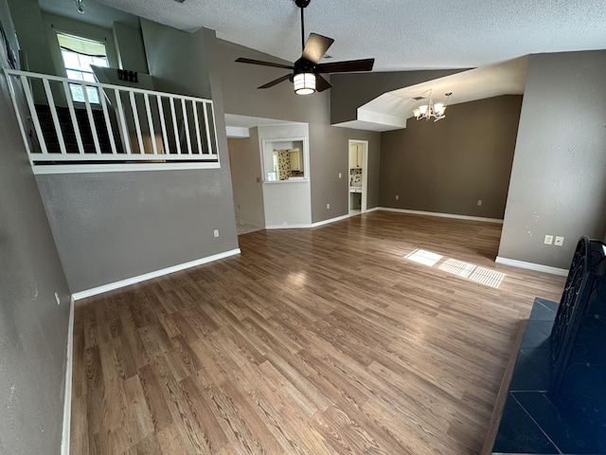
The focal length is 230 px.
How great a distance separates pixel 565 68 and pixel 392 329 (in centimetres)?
349

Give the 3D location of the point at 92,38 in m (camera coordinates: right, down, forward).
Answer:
(-4.61, -4.14, 5.14)

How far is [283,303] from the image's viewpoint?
8.20ft

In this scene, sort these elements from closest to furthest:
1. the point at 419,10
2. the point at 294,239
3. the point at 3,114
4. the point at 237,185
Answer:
the point at 3,114 < the point at 419,10 < the point at 294,239 < the point at 237,185

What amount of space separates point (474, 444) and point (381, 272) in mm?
2038

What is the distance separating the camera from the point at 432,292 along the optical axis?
2.64 meters

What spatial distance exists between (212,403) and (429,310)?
2.02m

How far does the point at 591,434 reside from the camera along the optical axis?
1.02m

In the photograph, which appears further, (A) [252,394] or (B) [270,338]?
(B) [270,338]

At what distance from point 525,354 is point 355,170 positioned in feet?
21.8

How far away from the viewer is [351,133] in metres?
6.12

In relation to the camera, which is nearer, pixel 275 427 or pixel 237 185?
pixel 275 427

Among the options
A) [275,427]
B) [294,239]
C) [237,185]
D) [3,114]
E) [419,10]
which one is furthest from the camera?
[237,185]

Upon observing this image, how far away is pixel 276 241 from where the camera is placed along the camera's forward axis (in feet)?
15.3

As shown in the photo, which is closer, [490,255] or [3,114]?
[3,114]

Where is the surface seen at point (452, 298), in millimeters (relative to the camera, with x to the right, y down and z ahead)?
(1600, 757, 2520)

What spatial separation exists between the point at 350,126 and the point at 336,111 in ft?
2.39

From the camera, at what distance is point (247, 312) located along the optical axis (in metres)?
2.37

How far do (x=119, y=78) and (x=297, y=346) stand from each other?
5694mm

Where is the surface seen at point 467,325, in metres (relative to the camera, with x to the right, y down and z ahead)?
(1.46, 0.87, 2.08)

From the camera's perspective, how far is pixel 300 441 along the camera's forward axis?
1242 mm

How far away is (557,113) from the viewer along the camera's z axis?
2.73m

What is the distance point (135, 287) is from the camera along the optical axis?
293 cm
